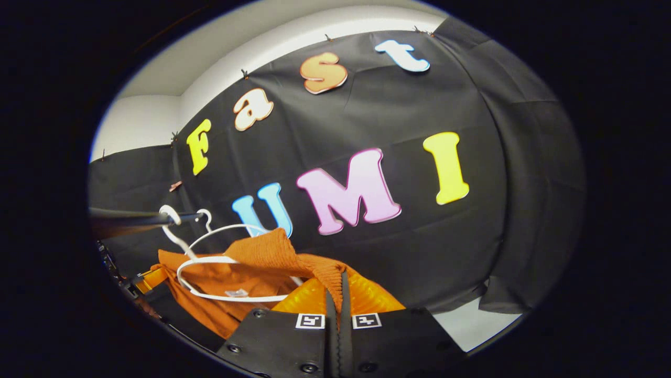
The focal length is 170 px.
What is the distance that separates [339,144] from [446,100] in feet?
1.73

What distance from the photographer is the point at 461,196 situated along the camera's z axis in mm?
556

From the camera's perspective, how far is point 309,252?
71.9 centimetres

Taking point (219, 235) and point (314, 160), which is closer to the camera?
point (314, 160)

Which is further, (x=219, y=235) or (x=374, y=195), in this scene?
(x=219, y=235)

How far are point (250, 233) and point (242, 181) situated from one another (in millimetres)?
304

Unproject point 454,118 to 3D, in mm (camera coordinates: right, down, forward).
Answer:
(484, -348, 502)

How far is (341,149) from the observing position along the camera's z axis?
60.7cm

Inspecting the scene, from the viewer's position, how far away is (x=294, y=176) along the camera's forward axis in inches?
25.94

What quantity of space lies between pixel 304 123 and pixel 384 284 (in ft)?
3.03

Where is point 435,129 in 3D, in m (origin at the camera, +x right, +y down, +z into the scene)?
(0.386, -0.280, 0.529)

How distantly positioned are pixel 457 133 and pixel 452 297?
111.5cm

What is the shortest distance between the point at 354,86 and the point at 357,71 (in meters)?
0.11

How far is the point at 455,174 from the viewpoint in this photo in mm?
543

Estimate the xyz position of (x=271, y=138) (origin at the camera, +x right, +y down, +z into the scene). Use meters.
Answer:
(-0.281, -0.267, 0.646)

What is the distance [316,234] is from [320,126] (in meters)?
0.51

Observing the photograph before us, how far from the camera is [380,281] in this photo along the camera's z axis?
706mm

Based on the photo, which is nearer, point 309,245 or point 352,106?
point 352,106

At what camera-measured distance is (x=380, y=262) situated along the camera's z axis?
0.68 m

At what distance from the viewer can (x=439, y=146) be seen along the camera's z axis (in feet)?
1.75

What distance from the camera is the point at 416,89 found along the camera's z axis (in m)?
0.51
